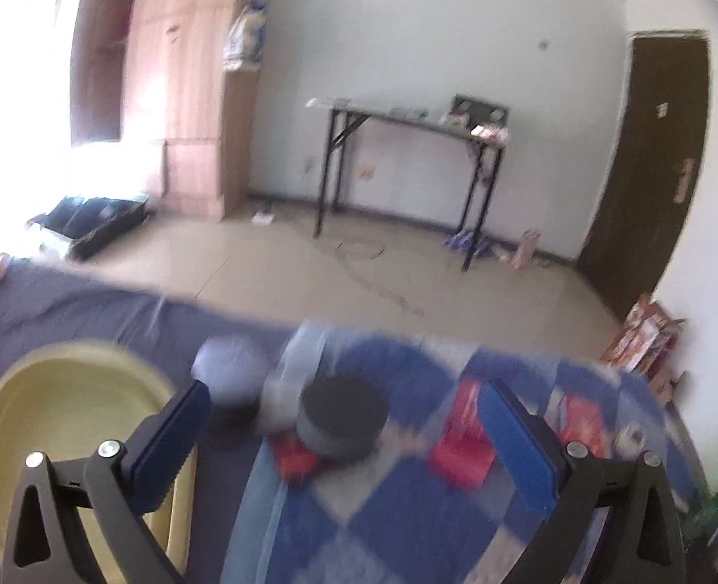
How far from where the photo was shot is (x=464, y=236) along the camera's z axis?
6.869 feet

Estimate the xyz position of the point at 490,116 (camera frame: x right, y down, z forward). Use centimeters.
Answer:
(84.6, -110.6, 166.1)

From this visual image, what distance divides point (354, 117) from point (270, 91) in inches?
24.47

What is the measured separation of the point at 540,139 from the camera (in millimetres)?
1782

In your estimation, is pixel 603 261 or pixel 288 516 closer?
pixel 288 516

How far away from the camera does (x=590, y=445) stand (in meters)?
0.25

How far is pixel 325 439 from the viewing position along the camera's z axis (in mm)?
222

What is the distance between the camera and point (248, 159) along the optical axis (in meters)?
1.99

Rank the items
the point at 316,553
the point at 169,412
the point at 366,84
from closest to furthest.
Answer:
the point at 169,412 → the point at 316,553 → the point at 366,84

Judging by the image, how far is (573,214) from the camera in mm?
2050

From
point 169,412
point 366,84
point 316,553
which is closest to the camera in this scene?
point 169,412

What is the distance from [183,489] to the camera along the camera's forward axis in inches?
7.64

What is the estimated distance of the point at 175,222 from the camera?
5.717 feet

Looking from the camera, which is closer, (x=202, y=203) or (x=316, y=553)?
(x=316, y=553)

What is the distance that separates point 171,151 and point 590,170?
2951mm

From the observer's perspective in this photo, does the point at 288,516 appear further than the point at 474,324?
No

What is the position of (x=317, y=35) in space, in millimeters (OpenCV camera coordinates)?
(-238, -1658, 1533)

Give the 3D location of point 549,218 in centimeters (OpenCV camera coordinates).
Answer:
(149.8, -56.5, 210.3)

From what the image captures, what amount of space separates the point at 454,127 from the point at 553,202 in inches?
47.65

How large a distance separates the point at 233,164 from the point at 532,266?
7.355ft

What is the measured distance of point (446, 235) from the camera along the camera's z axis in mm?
2258

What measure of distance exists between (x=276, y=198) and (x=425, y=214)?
109.9 centimetres
